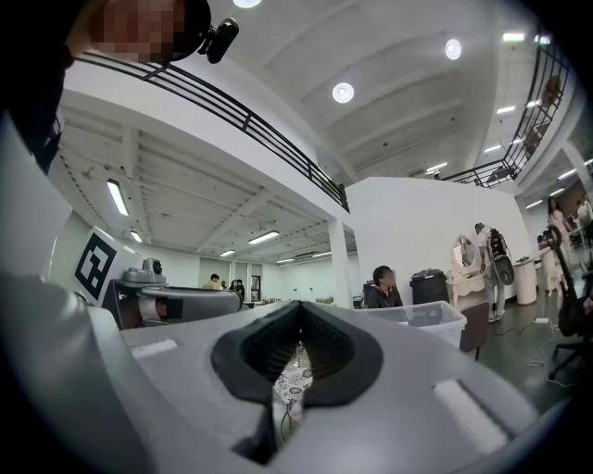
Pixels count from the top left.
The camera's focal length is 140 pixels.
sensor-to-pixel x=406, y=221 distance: 260 cm.
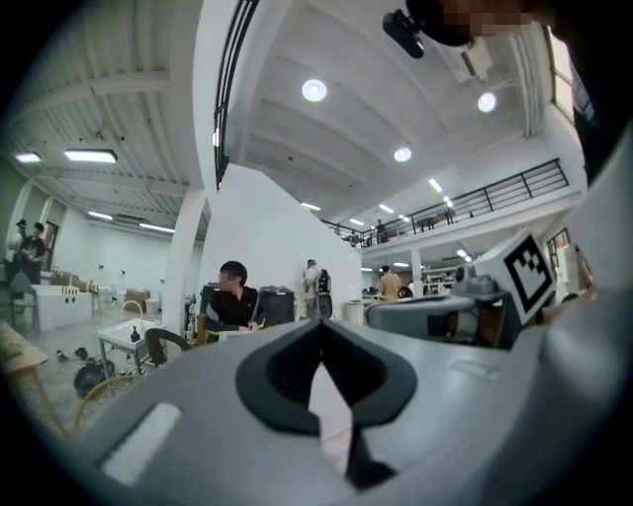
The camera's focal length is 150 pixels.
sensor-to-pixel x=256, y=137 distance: 468 cm.
